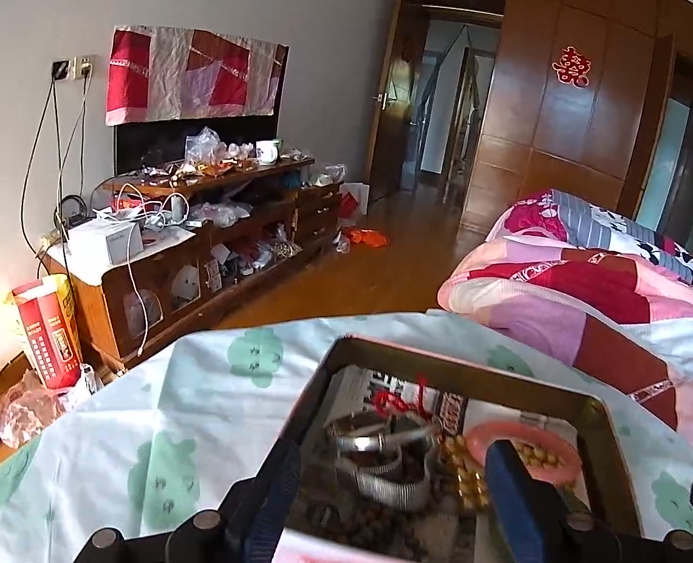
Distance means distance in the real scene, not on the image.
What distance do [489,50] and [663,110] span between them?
6.547 ft

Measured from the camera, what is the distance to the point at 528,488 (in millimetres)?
74

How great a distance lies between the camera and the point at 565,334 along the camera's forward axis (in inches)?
17.28

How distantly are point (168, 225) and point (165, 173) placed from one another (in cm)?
25.0

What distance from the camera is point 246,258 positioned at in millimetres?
1514

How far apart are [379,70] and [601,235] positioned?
2407 millimetres

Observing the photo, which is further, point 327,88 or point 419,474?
point 327,88

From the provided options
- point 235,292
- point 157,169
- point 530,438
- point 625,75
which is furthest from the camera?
point 625,75

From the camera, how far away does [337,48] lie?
2.131m

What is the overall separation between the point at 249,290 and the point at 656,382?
140.7 centimetres

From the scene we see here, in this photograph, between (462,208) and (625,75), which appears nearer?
(625,75)

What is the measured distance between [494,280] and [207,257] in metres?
0.982

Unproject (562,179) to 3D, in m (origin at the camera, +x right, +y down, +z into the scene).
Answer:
(1.579, -0.845, 2.423)

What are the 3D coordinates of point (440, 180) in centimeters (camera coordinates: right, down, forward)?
(102.9, -117.1, 405.4)

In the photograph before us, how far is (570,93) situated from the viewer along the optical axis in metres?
2.161

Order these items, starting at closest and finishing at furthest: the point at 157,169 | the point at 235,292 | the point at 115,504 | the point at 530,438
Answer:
the point at 115,504 → the point at 530,438 → the point at 157,169 → the point at 235,292

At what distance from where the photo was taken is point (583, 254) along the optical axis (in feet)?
2.349

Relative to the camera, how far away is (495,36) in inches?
118.09

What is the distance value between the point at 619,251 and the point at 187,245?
4.425ft

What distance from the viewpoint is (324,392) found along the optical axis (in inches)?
9.50

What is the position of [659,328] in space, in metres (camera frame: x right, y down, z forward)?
(0.558, 0.058, 0.496)

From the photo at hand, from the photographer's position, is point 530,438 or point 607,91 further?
point 607,91

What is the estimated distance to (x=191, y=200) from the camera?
123.7cm
